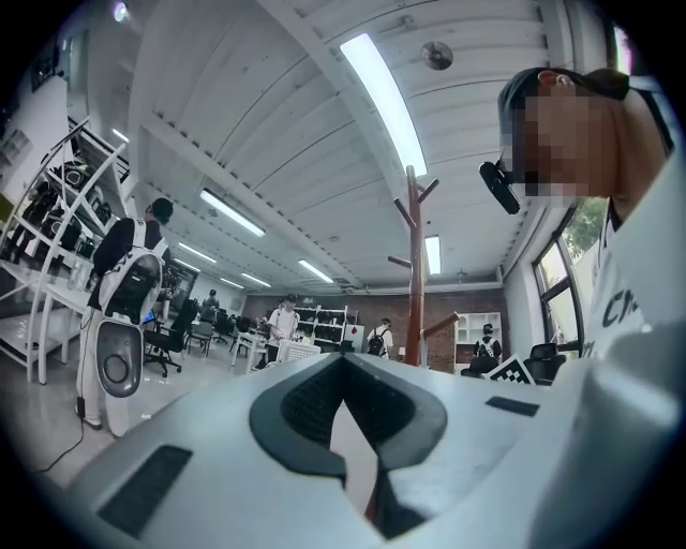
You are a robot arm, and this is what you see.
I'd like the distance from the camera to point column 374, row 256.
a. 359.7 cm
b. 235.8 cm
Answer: a
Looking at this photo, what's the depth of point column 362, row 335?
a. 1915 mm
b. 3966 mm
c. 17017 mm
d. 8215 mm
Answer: b
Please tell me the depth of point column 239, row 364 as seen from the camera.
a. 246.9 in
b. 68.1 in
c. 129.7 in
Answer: c
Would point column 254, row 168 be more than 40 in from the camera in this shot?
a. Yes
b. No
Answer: a
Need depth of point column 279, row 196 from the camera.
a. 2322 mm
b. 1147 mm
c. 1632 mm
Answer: a
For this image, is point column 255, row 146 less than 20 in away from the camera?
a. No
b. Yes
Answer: a
